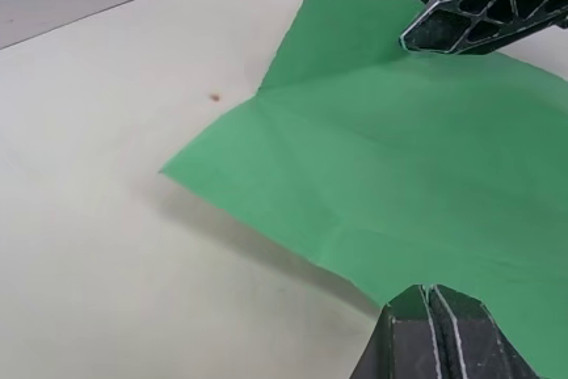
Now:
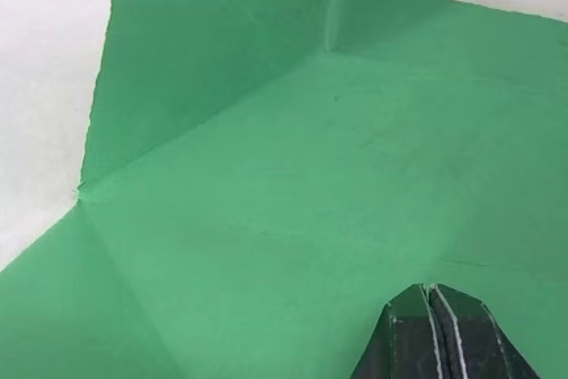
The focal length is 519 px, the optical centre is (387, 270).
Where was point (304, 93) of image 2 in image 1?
[564, 232]
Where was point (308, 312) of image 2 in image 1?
out of view
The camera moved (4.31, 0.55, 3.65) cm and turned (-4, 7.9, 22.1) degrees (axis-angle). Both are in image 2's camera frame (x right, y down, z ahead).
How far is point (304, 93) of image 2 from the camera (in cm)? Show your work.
In image 1: (564, 232)
Lens distortion: small
Without the rotation = (564, 232) rotated by (4, -7.9, -22.1) degrees = (457, 149)
Shift in x = 457 - 304 = 153 px
Pixels from centre = 457 - 387 = 70 px
Depth = (focal length * move right - pixels from centre * move ahead) / shift = (519 * 4.31 - 70 * 3.65) / 153 = (2236.89 - 255.5) / 153 = 1981.39 / 153 = 13.0 cm
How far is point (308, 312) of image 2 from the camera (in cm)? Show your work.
In image 1: out of view, so can't triangulate
Estimated depth: about 10.2 cm
